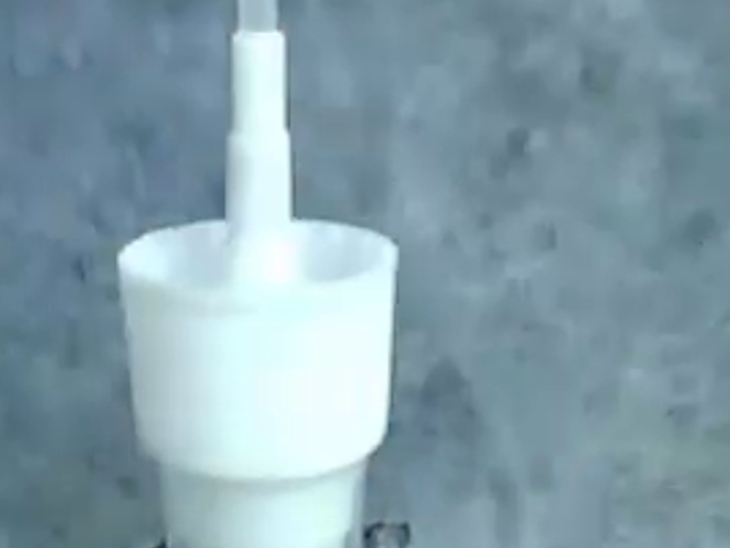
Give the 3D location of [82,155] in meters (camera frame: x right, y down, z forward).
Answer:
(-0.032, -0.013, 0.138)

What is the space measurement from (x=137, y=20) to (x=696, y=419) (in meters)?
0.08

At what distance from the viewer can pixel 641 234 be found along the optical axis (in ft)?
0.48

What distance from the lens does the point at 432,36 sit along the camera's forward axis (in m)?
0.14

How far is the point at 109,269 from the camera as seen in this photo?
0.14 meters

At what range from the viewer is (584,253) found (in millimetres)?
146

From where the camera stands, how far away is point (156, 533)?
145 millimetres

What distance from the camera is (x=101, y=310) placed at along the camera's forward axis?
14.1cm

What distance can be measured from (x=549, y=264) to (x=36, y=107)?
61 mm

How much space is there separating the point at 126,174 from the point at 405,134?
0.03 meters

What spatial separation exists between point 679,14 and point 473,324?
0.132 feet

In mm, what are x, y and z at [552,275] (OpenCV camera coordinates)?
(21, 0, 146)

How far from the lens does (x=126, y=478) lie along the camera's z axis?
0.14 meters

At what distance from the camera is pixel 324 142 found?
5.57 inches

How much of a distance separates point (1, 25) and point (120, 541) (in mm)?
62

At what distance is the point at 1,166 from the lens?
0.452ft

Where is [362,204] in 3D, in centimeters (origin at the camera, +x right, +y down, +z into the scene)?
(0.0, -0.8, 14.3)
